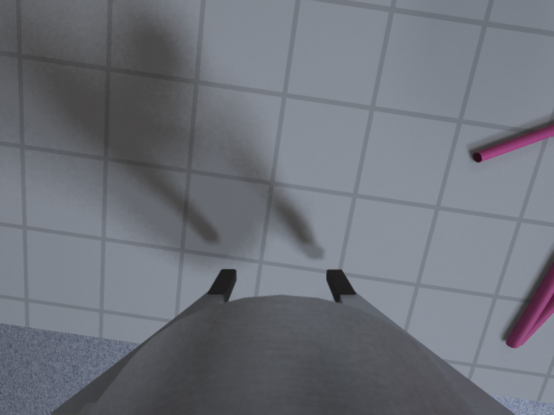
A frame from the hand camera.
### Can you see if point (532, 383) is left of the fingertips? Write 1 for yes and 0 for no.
0

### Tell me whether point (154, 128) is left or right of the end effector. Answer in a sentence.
Measured against the claw, point (154, 128) lies left.

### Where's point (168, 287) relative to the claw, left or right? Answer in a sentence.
From the hand's current position, point (168, 287) is to the left.

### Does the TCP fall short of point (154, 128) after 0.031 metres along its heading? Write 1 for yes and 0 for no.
0

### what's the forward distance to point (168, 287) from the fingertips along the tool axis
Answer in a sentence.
The remaining forward travel before the fingers are even with point (168, 287) is 19 millimetres.

